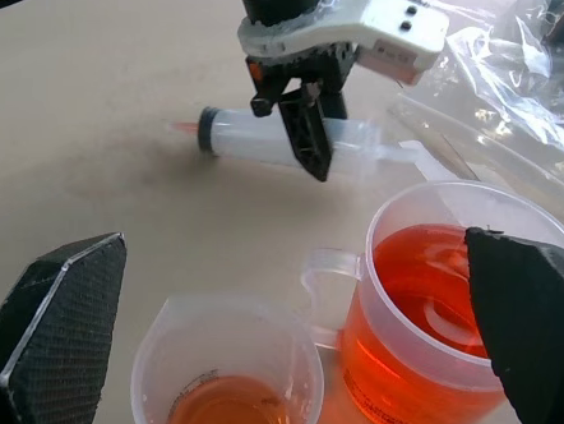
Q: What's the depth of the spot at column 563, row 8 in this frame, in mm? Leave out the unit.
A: 426
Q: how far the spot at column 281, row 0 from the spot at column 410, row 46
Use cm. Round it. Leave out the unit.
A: 7
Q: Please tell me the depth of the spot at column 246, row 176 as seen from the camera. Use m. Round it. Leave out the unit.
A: 0.36
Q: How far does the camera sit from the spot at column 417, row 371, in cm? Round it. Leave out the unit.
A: 20
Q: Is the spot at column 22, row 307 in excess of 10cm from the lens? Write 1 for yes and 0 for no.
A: 0
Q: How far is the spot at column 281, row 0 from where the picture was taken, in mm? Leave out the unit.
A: 275
